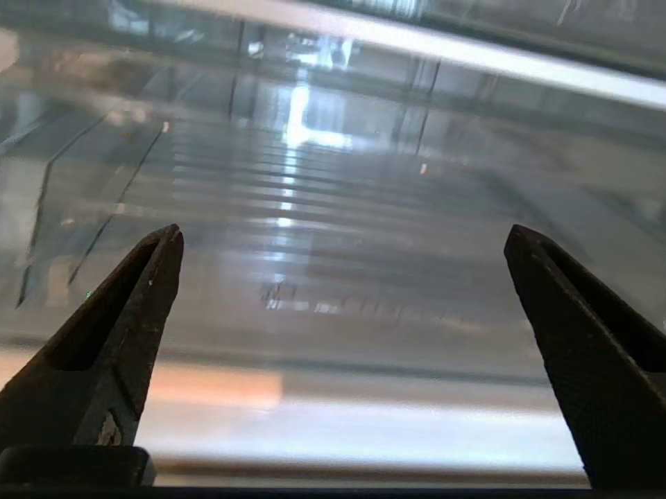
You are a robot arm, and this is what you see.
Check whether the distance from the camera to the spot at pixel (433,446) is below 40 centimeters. yep
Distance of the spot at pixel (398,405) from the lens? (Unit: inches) Roughly 8.7 inches from the viewpoint.
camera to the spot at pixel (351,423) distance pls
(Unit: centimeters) Around 21.6 centimeters.
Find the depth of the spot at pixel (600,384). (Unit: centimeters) Estimated at 8.7 centimeters.
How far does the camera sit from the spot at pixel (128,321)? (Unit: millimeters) 83 millimeters, roughly.
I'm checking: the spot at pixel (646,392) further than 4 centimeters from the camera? yep
